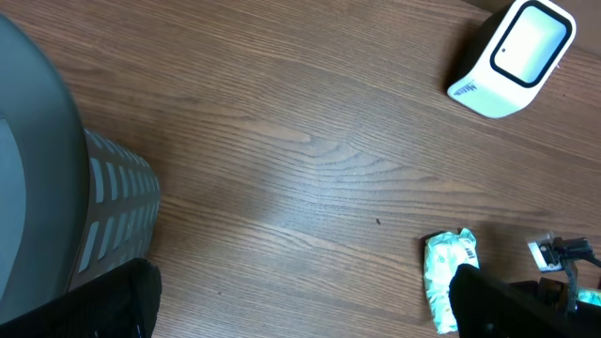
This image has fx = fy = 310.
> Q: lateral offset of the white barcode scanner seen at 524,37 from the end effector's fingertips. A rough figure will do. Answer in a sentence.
Lining my fingers up with the white barcode scanner seen at 524,37 takes a sideways move of 26 centimetres right.
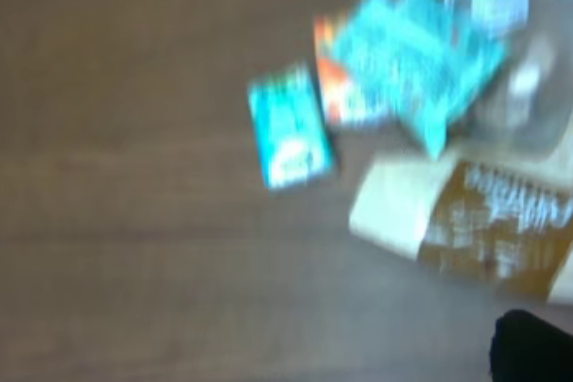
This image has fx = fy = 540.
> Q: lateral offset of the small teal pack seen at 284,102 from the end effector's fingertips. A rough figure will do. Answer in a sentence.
Lining my fingers up with the small teal pack seen at 284,102 takes a sideways move of 3 centimetres right.
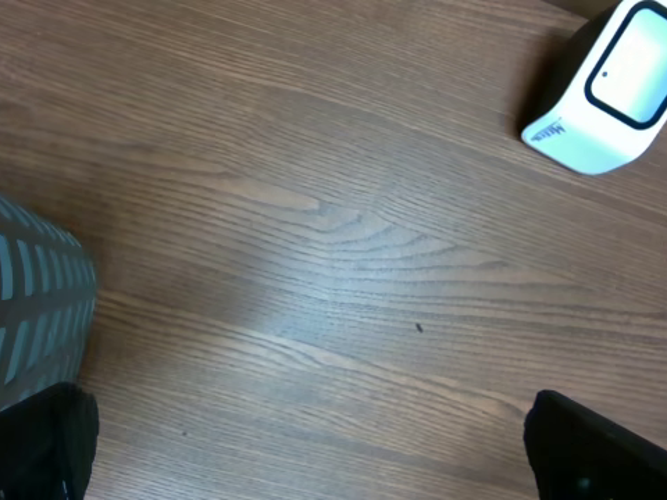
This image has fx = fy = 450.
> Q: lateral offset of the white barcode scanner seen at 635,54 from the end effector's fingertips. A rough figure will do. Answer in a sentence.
Lining my fingers up with the white barcode scanner seen at 635,54 takes a sideways move of 26 centimetres right.
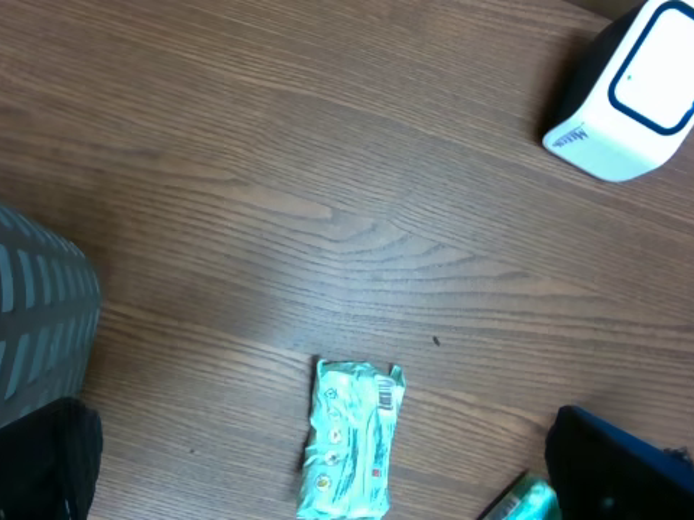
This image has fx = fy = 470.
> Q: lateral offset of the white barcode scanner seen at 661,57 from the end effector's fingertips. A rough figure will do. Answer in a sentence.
Lining my fingers up with the white barcode scanner seen at 661,57 takes a sideways move of 26 centimetres right.
